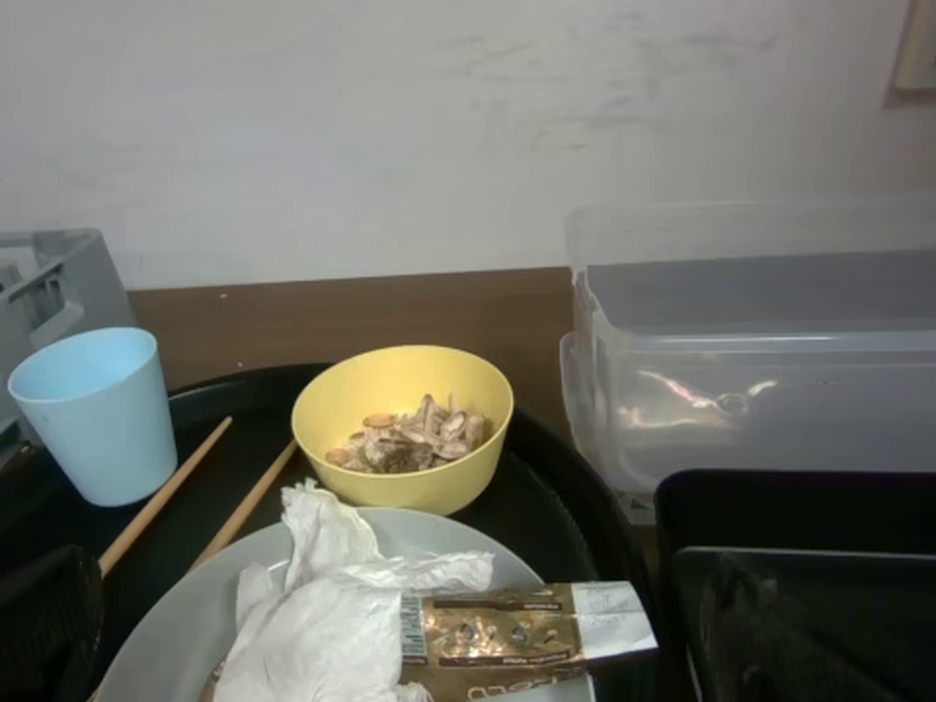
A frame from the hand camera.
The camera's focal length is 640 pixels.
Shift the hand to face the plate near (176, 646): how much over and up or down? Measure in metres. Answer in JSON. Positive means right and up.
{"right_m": -0.095, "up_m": -0.155}
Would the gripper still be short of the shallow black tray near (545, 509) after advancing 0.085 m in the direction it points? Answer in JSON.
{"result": true}
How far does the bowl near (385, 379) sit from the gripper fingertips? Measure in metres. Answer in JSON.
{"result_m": 0.302}
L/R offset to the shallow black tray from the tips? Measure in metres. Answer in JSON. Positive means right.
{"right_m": 0.075}
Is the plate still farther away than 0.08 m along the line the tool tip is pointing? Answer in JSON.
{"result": true}
